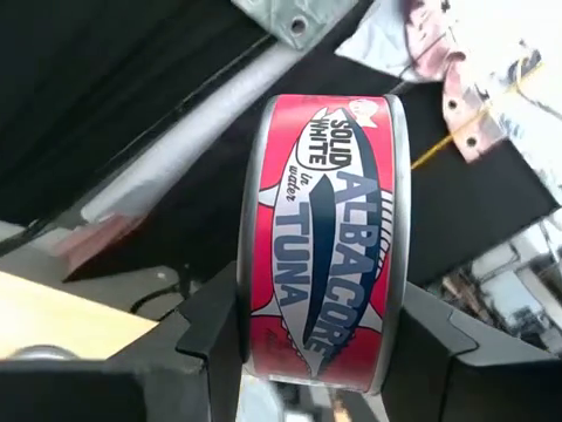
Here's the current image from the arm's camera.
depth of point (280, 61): 3.7 ft
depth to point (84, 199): 4.6 ft
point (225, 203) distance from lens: 5.2 ft
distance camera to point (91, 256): 5.0 ft
